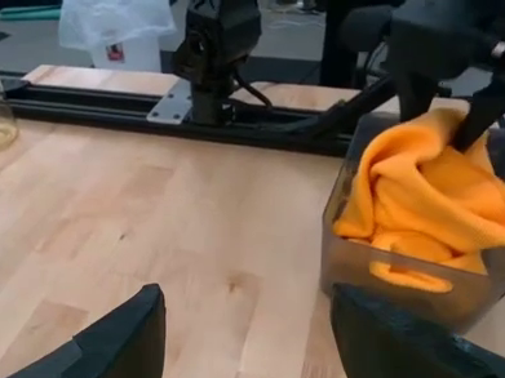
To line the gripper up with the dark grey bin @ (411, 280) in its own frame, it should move 133 millimetres right and 74 millimetres down.
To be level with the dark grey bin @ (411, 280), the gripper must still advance 170 millimetres.
